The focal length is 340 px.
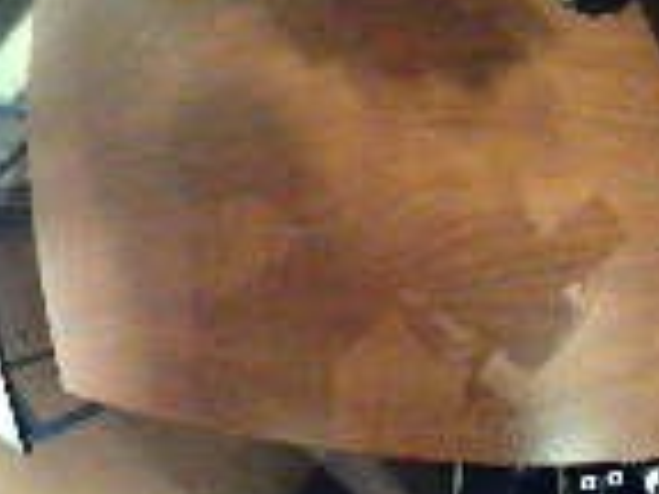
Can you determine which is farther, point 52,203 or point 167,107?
point 52,203

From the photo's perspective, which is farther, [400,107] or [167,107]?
[167,107]

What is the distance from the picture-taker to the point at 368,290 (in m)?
0.22

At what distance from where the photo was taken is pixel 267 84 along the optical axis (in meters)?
0.24

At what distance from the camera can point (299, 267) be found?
0.24 m

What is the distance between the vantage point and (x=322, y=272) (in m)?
0.23

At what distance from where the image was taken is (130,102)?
0.28 m

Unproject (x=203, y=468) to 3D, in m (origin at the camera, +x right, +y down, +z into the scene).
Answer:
(-0.521, 0.957, 1.209)

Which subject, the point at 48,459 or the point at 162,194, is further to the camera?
the point at 48,459

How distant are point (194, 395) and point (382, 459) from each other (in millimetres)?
928

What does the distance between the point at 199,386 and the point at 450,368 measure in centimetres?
20.7

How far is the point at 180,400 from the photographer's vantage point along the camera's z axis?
27.6 centimetres

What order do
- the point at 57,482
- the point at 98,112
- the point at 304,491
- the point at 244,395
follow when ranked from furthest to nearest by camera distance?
the point at 57,482
the point at 304,491
the point at 98,112
the point at 244,395

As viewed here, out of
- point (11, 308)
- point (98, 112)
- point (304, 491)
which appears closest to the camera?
point (98, 112)

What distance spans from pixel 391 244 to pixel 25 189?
1702 millimetres

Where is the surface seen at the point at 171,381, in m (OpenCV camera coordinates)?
(-0.145, 0.124, 0.277)

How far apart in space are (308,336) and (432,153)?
0.14 m

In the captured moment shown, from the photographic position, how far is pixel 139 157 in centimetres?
27.8

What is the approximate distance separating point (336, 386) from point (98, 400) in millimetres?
301

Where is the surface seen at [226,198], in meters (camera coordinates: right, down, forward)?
(-0.076, -0.038, 0.253)

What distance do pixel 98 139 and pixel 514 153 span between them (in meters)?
0.36

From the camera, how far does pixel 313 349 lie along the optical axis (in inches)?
9.26

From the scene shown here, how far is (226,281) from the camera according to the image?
0.836 feet
